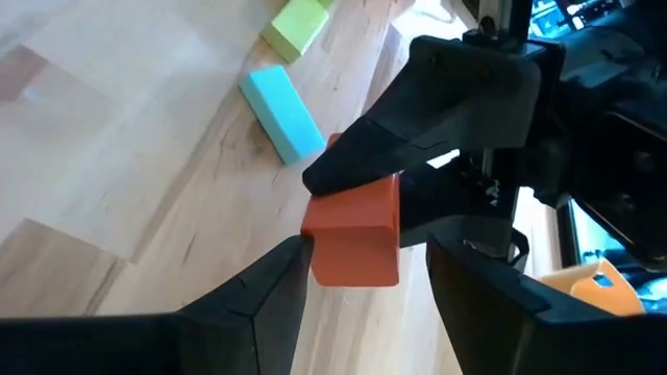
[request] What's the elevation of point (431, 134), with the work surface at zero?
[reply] Relative to the work surface, the height of point (431, 134) is 11.6 cm.
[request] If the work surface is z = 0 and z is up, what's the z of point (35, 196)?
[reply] Measured up from the work surface, point (35, 196) is at 0.0 cm.
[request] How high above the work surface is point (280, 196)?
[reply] Measured up from the work surface, point (280, 196) is at 0.0 cm.
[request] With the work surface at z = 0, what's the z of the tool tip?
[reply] The fingertips are 9.7 cm off the work surface.
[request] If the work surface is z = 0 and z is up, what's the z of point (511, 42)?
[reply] Measured up from the work surface, point (511, 42) is at 14.2 cm.
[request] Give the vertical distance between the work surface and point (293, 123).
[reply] Relative to the work surface, the height of point (293, 123) is 1.5 cm.
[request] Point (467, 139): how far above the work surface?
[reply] Relative to the work surface, the height of point (467, 139) is 12.1 cm.
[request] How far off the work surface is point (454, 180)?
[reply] Measured up from the work surface, point (454, 180) is at 9.3 cm.
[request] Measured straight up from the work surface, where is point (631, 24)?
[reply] Relative to the work surface, the height of point (631, 24) is 17.0 cm.
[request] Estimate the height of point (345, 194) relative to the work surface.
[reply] Measured up from the work surface, point (345, 194) is at 9.3 cm.
